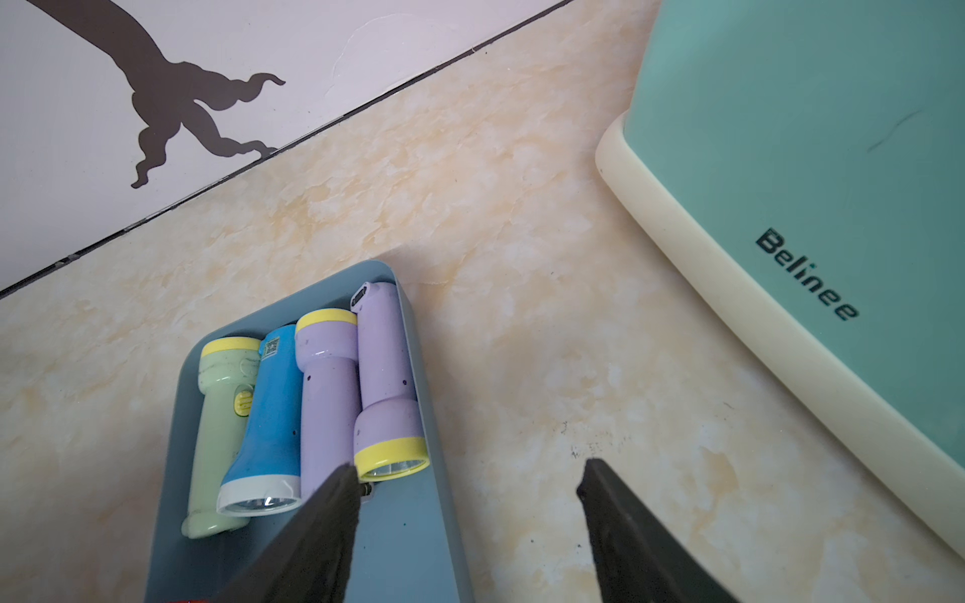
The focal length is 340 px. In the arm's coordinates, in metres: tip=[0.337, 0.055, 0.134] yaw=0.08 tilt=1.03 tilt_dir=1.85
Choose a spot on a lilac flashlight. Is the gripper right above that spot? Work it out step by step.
Lilac flashlight: pixel (390, 438)
Spot straight below the gripper: (537, 497)
Offset right in the image ≈ -0.073 m
Offset up in the image ≈ 0.025 m
Image right, in the arm's axes = (cos(yaw), sin(yaw)) = (cos(0.08), sin(0.08)) = (0.997, 0.080)
Image up, in the arm's axes = (-sin(yaw), cos(yaw)) = (-0.080, 0.997)
Move = offset right * image right + offset up * image up = -0.073 * (0.997, 0.080) + 0.025 * (-0.080, 0.997) = (-0.075, 0.019) m
Goal = tip + move = (0.337, 0.055) + (-0.075, 0.019) = (0.262, 0.074) m
Distance to move = sqrt((-0.075)^2 + 0.019^2) = 0.077 m
Lined up (within 0.02 m)? 0.077 >= 0.02, so no
